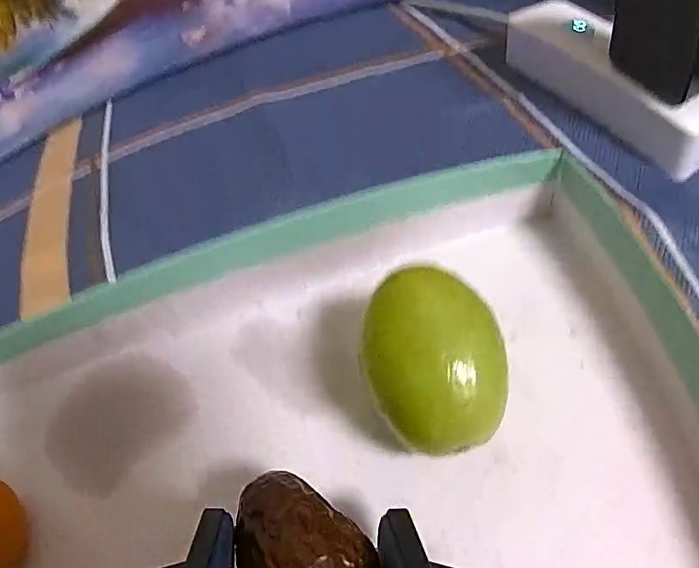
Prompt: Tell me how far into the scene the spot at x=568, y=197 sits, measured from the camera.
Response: About 16.8 cm

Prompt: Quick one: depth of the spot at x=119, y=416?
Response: About 16.0 cm

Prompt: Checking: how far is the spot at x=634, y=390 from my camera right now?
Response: About 14.2 cm

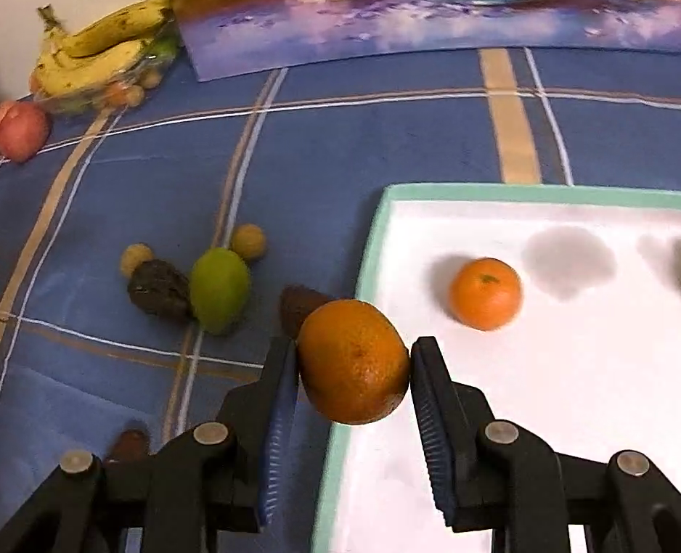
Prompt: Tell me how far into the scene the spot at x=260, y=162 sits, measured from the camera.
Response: About 33.5 cm

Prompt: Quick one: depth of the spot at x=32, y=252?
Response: About 35.7 cm

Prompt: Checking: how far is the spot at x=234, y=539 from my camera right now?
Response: About 20.7 cm

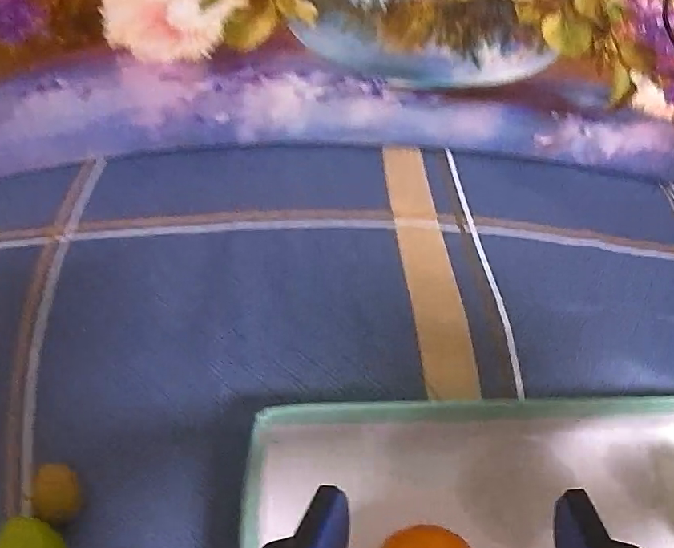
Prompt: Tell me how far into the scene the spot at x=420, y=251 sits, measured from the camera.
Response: About 25.9 cm

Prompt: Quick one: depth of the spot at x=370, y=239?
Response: About 26.3 cm

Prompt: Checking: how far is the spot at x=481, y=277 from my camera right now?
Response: About 25.1 cm

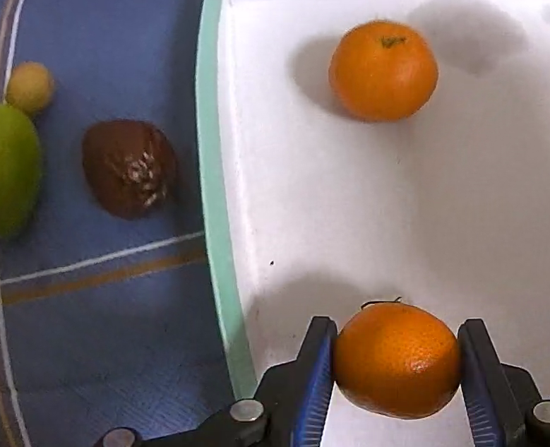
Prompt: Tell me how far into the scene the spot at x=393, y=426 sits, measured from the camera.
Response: About 12.8 cm

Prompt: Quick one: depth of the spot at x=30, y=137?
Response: About 15.1 cm

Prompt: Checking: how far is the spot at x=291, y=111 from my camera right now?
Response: About 16.2 cm

